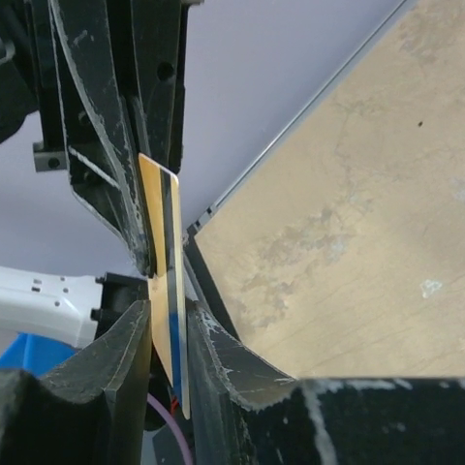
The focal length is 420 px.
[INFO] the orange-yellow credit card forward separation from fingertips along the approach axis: 3.0 cm.
